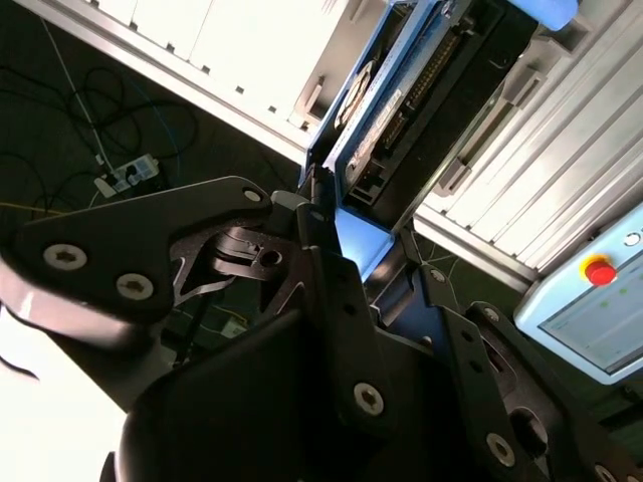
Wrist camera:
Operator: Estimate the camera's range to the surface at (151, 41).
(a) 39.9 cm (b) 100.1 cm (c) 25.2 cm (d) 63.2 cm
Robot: a
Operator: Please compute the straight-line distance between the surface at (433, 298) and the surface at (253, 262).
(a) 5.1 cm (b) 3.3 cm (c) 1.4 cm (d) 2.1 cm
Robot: a
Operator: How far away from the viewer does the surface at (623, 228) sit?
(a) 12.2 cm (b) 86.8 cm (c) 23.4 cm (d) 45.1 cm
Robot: d
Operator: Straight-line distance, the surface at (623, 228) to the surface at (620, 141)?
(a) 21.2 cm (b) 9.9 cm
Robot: b
